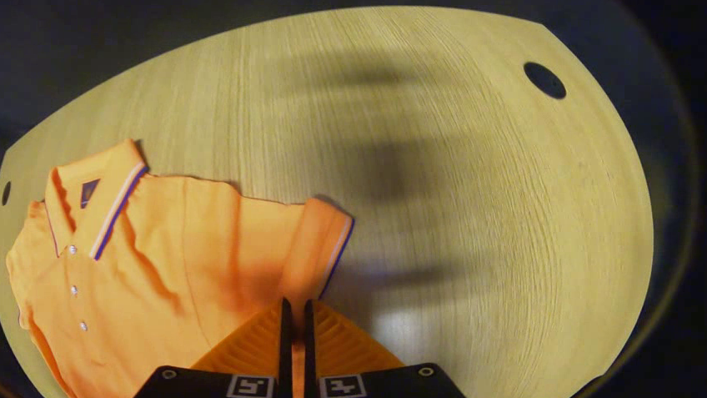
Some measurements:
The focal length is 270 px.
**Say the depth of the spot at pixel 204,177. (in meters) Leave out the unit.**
0.174

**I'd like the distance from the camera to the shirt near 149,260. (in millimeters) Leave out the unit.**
151

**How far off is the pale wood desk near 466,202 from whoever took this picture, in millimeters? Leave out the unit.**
166

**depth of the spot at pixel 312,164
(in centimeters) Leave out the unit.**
17.6

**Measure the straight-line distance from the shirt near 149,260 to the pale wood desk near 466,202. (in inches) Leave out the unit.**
9.0

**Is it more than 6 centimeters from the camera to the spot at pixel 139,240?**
Yes

